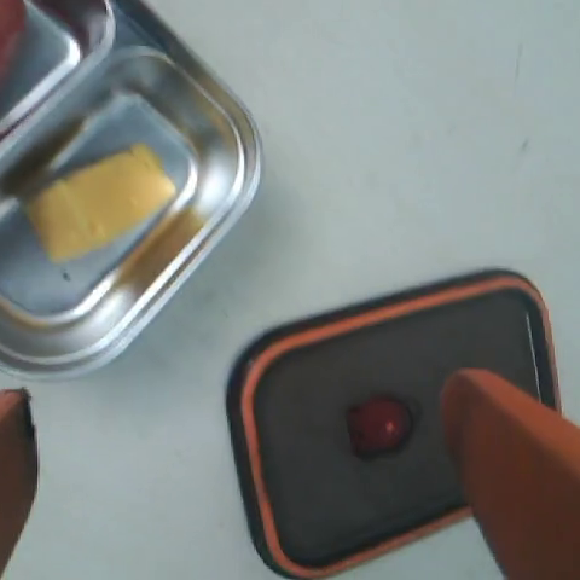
### If I nudge the cheese horizontally to decrease its separation from the gripper, does it move right or left?
right

### Counting pixel columns from the left edge, does the cheese come before the middle column?
yes

